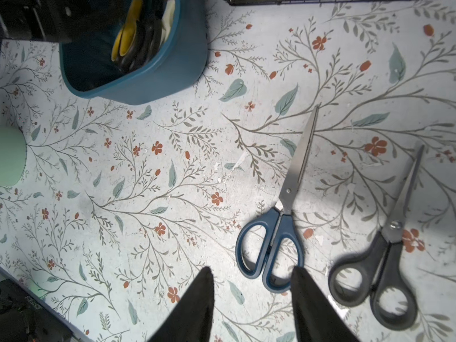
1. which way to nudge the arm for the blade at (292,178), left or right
Right.
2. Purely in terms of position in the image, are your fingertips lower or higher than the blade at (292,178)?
Lower.
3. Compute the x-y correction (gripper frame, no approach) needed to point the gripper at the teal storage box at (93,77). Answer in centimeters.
Left 20.4 centimeters, up 7.5 centimeters.
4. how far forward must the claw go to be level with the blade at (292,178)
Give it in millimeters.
Around 98 millimeters.
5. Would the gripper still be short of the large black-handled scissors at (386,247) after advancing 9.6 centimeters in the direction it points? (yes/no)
No.
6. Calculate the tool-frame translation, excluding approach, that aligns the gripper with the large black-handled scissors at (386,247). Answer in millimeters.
Right 106 millimeters, down 36 millimeters.
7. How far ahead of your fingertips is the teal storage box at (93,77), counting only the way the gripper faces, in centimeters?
Around 19.7 centimeters.
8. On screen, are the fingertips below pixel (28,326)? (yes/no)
No.
